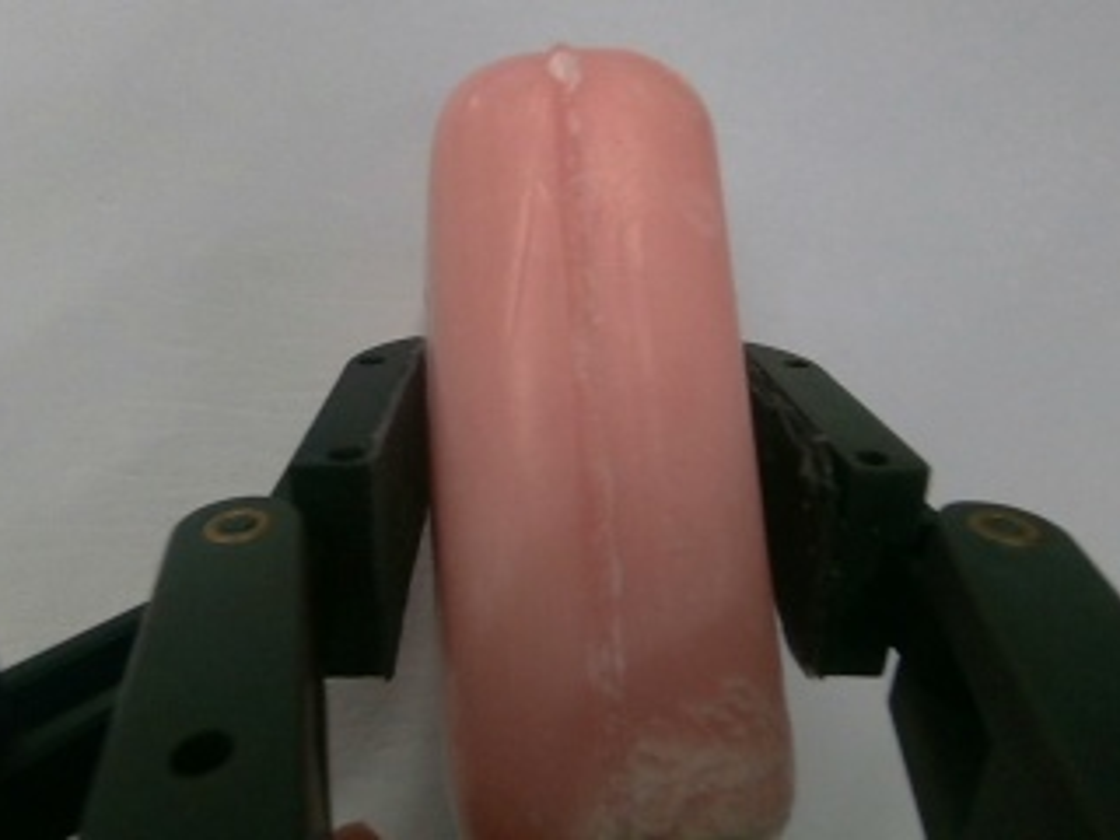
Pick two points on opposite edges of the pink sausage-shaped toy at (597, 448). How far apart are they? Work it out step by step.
Actual size ≈ 3.0 cm
Opposite edges: (436, 461), (750, 436)
Apparent size = sqrt((750 - 436)^2 + (461 - 436)^2) = 315 px
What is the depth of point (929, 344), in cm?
13.2
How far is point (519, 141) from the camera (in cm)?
6.8
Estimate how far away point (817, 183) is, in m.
0.136
